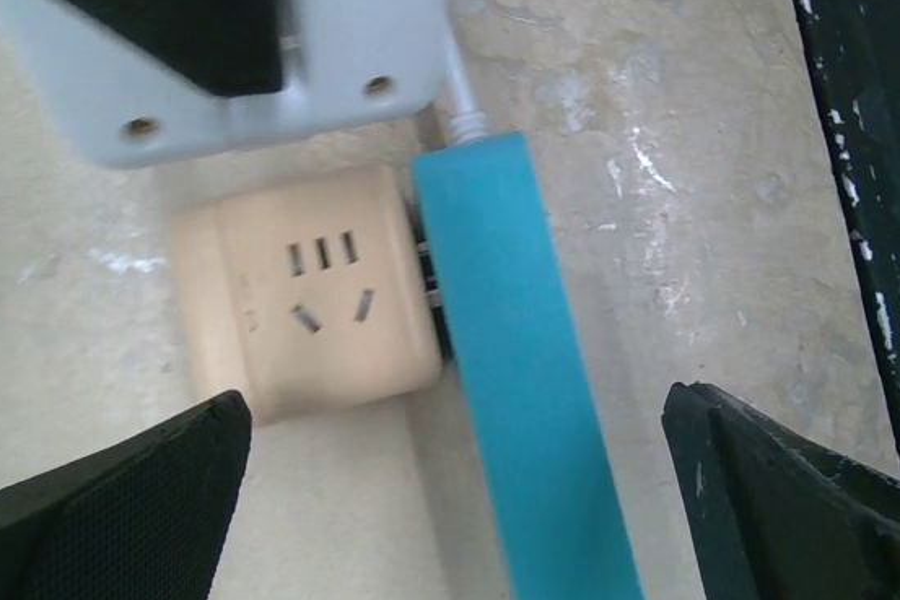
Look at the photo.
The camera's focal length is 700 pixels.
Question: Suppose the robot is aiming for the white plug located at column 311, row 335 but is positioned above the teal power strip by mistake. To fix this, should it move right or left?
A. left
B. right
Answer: A

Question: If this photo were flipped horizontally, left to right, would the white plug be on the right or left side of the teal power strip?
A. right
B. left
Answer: A

